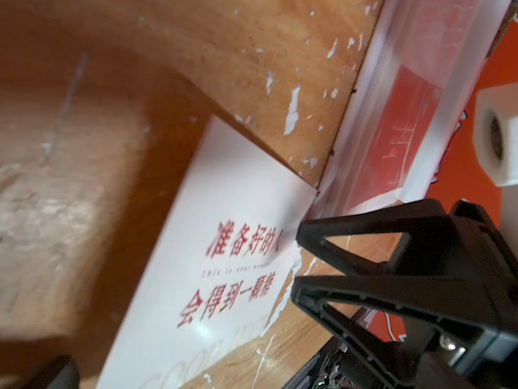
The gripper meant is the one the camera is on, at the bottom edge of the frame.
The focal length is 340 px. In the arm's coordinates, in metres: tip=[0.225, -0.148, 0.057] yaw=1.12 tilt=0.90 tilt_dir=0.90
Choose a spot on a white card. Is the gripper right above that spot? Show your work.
White card: pixel (225, 255)
Spot straight below the gripper: (155, 292)
Error right in the picture ≈ 0.035 m
Error up in the picture ≈ -0.012 m (as if seen from straight overhead; perspective puts the point's pixel above the landing spot)
Picture right, in the arm's axes = (cos(yaw), sin(yaw)) = (cos(1.12), sin(1.12)) = (0.436, 0.900)
Picture up, in the arm's axes = (-sin(yaw), cos(yaw)) = (-0.900, 0.436)
Move = error right × picture right + error up × picture up = 0.035 × (0.436, 0.900) + (-0.012) × (-0.900, 0.436) = (0.026, 0.026) m
Goal = tip + move = (0.225, -0.148) + (0.026, 0.026) = (0.251, -0.122) m
Length of the move = √(0.026² + 0.026²) = 0.037 m
Lined up (within 0.02 m)? 0.037 ≥ 0.02, so no
